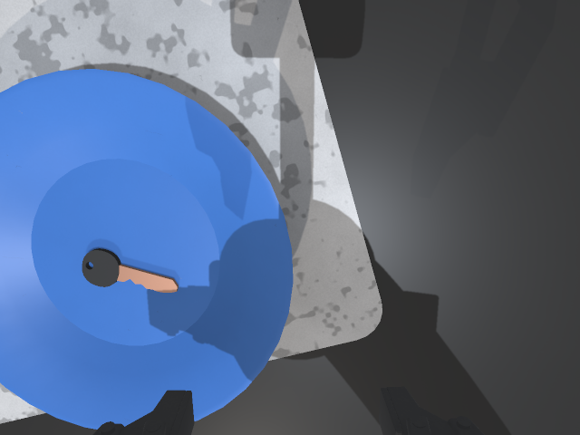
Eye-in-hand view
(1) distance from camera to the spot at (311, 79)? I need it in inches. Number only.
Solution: 6.9
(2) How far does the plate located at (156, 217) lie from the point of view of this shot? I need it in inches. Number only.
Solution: 7.4
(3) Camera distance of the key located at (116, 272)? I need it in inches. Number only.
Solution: 7.6
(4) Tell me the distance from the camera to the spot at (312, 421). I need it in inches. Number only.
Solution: 8.3
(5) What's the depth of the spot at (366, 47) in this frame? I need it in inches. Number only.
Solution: 6.7
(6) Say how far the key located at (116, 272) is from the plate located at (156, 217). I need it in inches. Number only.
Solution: 1.4
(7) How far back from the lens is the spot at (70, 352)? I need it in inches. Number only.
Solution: 7.9
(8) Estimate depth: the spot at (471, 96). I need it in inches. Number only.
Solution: 6.7
